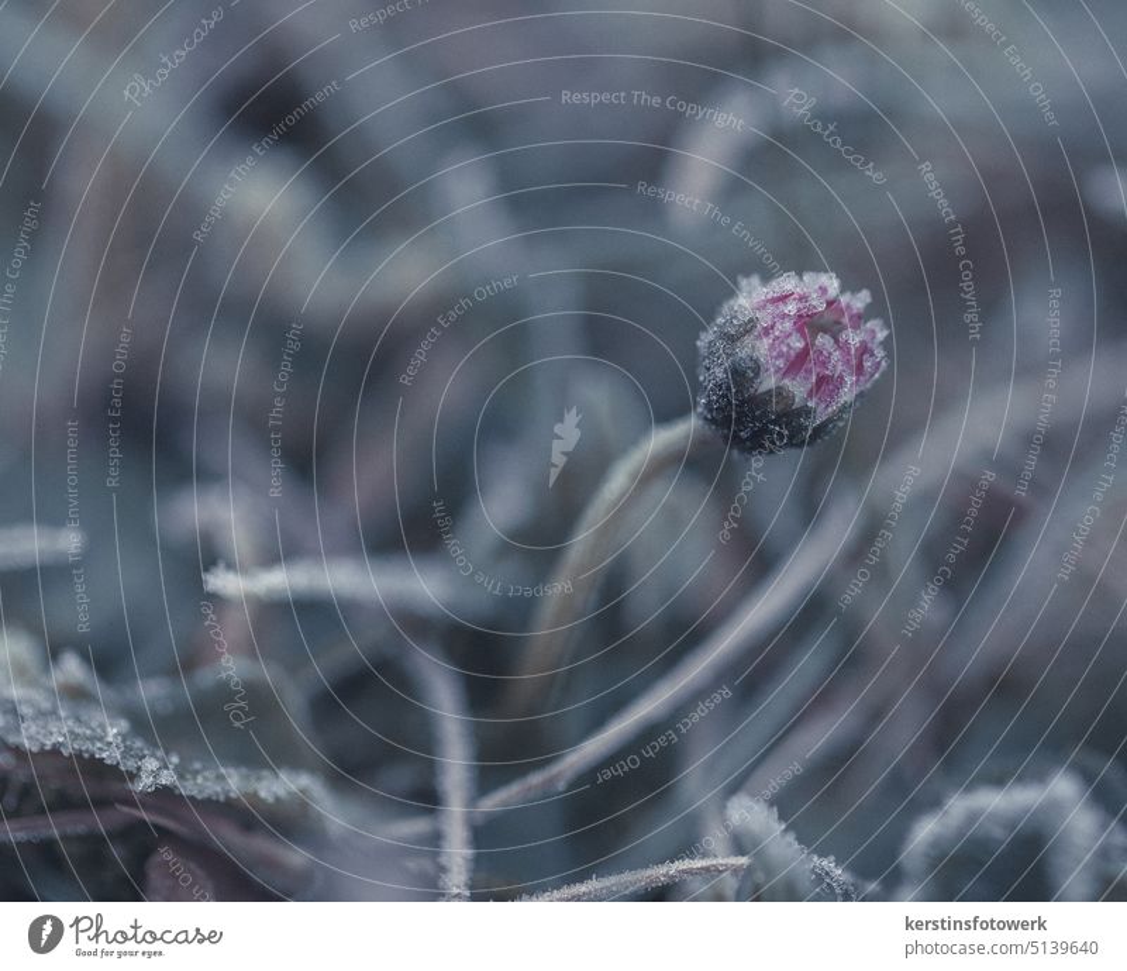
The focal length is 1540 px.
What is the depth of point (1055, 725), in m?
0.090
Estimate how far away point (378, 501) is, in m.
0.088
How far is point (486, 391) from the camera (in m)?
0.088
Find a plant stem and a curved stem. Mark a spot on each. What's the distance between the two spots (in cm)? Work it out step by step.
Plant stem: at (596, 551), depth ~ 8.8 cm
Curved stem: at (676, 677), depth ~ 8.9 cm
Gap in the image plane ~ 0.9 cm
Depth gap = 8.9 - 8.8 = 0.1 cm
Distance = sqrt(gap in the image plane**2 + depth gap**2) = sqrt(0.9**2 + 0.1**2) = 0.9 cm
